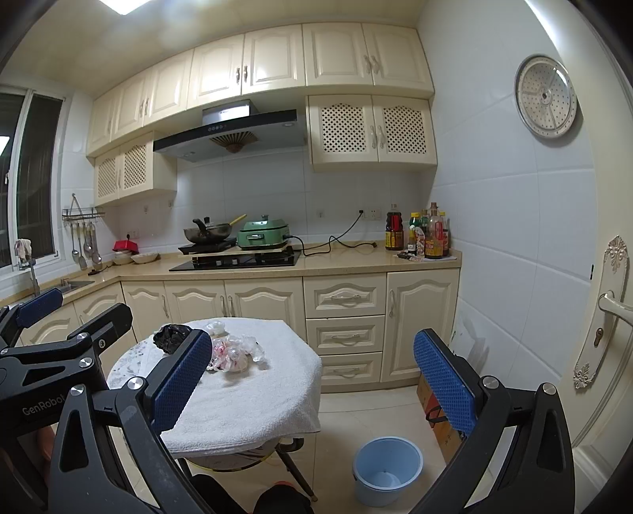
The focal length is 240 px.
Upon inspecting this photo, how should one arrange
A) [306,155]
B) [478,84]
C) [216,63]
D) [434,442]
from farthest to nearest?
[306,155]
[216,63]
[434,442]
[478,84]

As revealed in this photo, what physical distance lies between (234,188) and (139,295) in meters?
0.965

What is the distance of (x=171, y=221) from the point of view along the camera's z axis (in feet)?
5.507

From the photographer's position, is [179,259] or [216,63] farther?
[179,259]

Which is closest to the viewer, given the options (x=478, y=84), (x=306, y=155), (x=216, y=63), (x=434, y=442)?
(x=478, y=84)

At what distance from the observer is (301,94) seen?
45.56 inches

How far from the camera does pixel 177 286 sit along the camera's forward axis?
46.09 inches

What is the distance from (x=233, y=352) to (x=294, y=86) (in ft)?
4.173

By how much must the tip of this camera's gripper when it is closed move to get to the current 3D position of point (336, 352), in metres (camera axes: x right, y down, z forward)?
(0.128, 0.440, 1.063)

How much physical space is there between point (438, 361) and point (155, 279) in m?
1.431

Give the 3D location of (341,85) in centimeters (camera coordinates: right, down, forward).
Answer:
(16.3, -93.6, 106.7)

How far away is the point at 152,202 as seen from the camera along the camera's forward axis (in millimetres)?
1655

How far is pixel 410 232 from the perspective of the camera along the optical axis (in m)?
1.241

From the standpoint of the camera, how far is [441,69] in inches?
34.18

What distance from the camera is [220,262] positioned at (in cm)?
125.1

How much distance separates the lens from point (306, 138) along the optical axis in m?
1.344

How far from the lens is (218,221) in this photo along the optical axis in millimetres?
1656

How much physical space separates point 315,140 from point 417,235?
0.744 metres

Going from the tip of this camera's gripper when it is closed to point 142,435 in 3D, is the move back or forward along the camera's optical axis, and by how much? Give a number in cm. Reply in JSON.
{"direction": "back", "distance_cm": 8.6}

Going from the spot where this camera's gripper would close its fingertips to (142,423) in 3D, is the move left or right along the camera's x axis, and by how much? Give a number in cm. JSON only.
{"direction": "left", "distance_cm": 5.1}

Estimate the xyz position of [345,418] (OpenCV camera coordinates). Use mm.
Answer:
(181, 826, 1067)

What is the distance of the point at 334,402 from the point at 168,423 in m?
1.364

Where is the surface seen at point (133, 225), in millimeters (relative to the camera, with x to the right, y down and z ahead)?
(-1541, -300, 1700)

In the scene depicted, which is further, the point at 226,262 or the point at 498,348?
the point at 226,262

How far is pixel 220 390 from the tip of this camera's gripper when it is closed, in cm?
41.5

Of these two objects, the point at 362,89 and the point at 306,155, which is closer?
the point at 362,89

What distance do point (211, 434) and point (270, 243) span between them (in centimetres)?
97.7
